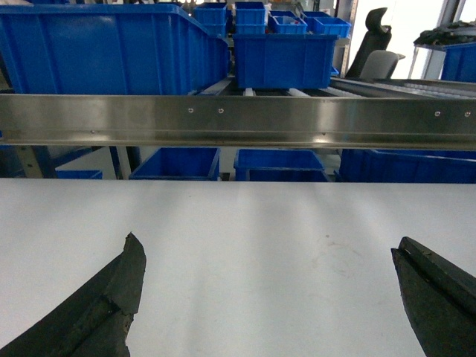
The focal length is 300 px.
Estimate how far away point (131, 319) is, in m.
0.088
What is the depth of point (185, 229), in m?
0.507
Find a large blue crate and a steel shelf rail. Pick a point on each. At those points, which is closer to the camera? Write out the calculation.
Large blue crate: pixel (270, 61), depth ≈ 97.4 cm
Steel shelf rail: pixel (235, 113), depth ≈ 57.4 cm
Comparison: 57.4 < 97.4
Closer to the camera: steel shelf rail
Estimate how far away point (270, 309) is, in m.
0.374
